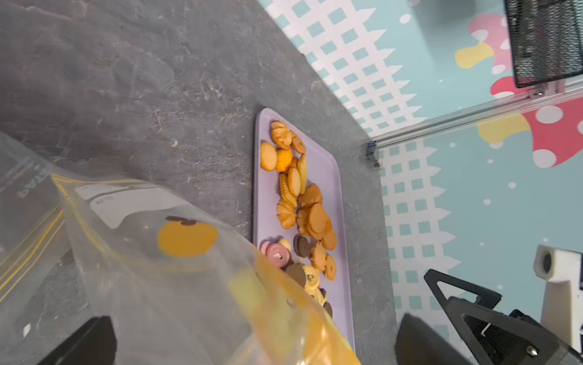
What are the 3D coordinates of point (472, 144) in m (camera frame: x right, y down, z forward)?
(0.487, -0.101, 0.892)

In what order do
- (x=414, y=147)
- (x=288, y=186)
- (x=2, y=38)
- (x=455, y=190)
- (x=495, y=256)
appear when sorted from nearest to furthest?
(x=2, y=38) < (x=288, y=186) < (x=495, y=256) < (x=455, y=190) < (x=414, y=147)

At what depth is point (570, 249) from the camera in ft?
2.367

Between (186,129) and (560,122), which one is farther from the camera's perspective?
(560,122)

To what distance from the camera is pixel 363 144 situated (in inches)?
34.73

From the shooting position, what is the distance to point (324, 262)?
51.2 centimetres

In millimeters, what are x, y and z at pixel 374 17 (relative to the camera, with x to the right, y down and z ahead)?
(165, -316, 621)

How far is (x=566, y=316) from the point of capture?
12.85 inches

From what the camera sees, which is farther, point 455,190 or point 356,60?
point 455,190

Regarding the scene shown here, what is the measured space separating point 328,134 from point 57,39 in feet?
1.767

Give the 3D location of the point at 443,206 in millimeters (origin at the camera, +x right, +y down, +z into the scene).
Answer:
(404, 57, 881)

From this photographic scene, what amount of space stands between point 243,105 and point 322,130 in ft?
0.869

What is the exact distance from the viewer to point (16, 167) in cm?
18.5

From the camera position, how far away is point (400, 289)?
0.867m

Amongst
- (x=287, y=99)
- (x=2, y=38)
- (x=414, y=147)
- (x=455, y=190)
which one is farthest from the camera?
(x=414, y=147)

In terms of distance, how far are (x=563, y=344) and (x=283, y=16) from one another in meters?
0.600

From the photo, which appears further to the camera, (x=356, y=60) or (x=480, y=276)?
(x=480, y=276)

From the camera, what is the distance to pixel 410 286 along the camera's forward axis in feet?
2.811

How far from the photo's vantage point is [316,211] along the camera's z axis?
1.558 feet

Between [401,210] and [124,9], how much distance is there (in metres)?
0.851

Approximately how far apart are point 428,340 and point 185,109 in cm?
31.2

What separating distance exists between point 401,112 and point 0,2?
0.890m

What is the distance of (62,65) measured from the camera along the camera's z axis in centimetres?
22.1
